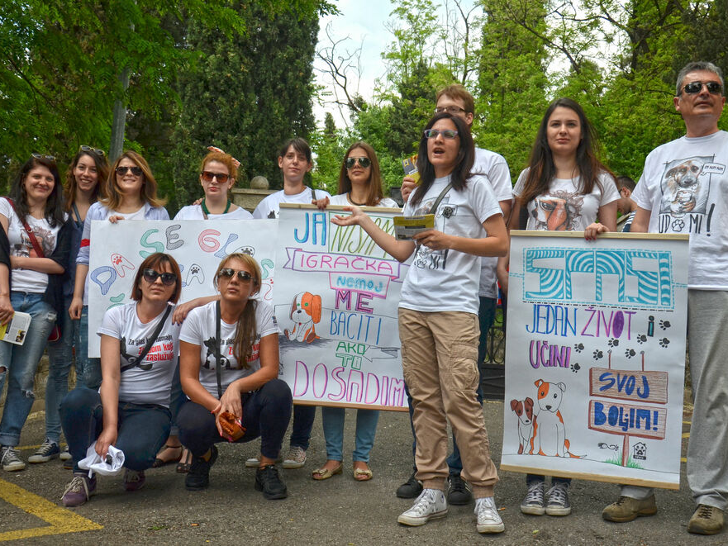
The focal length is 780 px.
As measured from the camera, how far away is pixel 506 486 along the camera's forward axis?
4.86 m

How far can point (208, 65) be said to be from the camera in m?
19.3

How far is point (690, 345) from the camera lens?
4163 mm

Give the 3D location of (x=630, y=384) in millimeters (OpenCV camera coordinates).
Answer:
(1430, 600, 4201)

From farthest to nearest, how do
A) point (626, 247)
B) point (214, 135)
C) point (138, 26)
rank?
1. point (214, 135)
2. point (138, 26)
3. point (626, 247)

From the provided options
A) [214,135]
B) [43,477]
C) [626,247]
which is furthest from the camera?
[214,135]

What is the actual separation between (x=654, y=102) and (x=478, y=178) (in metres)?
11.3

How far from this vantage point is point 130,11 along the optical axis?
727cm

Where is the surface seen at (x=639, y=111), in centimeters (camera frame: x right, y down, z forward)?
(492, -287, 1393)

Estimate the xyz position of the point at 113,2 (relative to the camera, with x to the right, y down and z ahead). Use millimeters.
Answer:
(-2336, -2521, 7285)

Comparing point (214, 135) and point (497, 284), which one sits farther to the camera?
point (214, 135)

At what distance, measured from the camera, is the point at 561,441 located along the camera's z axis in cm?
428

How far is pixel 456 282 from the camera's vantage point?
411 cm

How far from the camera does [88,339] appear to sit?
17.8 feet

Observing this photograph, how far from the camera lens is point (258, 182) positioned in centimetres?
1352

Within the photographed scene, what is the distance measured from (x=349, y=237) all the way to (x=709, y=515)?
275 centimetres

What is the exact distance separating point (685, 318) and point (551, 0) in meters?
16.7

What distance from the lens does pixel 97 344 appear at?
5.34 meters

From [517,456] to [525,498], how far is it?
0.27m

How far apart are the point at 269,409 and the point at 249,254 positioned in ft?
4.43

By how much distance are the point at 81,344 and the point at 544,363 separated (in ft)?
10.5

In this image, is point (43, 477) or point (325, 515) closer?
point (325, 515)

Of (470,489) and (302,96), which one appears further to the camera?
(302,96)
